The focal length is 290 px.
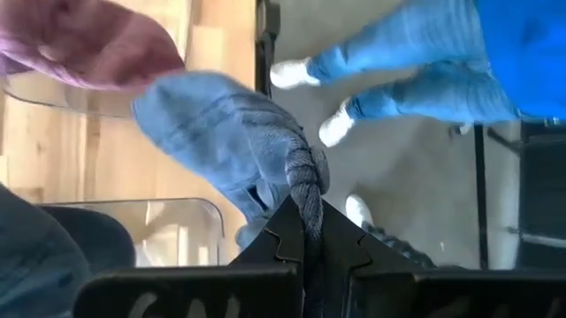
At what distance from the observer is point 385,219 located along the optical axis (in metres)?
1.473

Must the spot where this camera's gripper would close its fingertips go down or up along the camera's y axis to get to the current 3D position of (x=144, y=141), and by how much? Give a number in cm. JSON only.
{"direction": "up", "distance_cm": 4.7}

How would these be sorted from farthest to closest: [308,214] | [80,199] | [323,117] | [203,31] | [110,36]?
[323,117] → [203,31] → [80,199] → [110,36] → [308,214]

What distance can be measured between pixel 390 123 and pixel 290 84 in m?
0.617

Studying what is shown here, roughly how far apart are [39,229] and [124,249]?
151mm

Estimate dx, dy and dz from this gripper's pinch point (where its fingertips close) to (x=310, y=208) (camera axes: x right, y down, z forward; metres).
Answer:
(-0.002, -0.004, -0.018)

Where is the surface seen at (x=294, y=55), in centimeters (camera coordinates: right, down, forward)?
(4.7, -50.5, 135.8)

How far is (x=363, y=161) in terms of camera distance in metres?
1.444

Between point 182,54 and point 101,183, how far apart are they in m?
0.214

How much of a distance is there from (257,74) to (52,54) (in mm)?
268

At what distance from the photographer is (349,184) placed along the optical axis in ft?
4.644

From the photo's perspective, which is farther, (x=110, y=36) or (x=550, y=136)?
(x=550, y=136)

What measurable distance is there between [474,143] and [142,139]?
1.848 meters

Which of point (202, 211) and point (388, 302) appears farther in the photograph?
point (202, 211)

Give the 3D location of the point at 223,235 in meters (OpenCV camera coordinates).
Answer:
(-0.092, 0.110, 0.426)

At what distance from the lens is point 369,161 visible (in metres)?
1.455

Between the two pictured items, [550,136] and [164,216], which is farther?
[550,136]

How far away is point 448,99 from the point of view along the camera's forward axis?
2.619 feet

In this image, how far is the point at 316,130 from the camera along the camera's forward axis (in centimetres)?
133.7

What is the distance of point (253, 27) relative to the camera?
0.459m

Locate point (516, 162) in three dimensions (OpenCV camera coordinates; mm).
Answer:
(1438, 4, 1764)

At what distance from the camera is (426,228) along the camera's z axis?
5.097ft

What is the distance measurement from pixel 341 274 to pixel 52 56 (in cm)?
30.5

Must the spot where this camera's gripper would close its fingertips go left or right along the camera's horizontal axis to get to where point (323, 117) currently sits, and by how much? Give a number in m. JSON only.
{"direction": "right", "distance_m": 0.170}

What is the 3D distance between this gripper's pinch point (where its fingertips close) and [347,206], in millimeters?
1309

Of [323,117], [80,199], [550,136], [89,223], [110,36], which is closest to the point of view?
[110,36]

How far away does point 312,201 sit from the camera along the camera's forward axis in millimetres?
95
